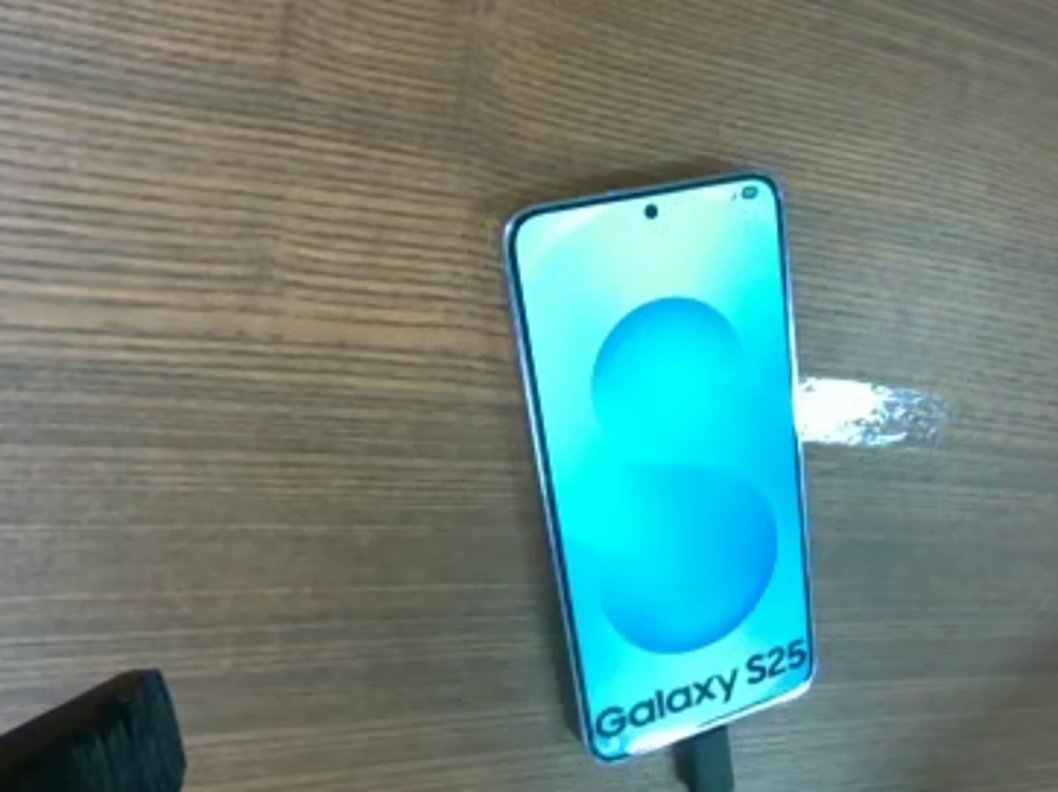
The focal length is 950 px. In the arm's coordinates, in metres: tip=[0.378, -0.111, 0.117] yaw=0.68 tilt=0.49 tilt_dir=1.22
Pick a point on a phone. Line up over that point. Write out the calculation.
Phone: pixel (644, 270)
Where the gripper would land: (398, 426)
Offset right in the picture ≈ 0.057 m
Offset up in the picture ≈ 0.034 m
Picture right, in the arm's axes = (cos(yaw), sin(yaw)) = (cos(0.68), sin(0.68)) = (0.778, 0.629)
Picture up, in the arm's axes = (-sin(yaw), cos(yaw)) = (-0.629, 0.778)
Move = offset right · picture right + offset up · picture up = 0.057 · (0.778, 0.629) + 0.034 · (-0.629, 0.778) = (0.023, 0.062) m
New position = tip + move = (0.378, -0.111) + (0.023, 0.062) = (0.401, -0.049) m
Distance to move = √(0.023² + 0.062²) = 0.066 m
Already lined up (within 0.02 m)? 0.066 ≥ 0.02, so no
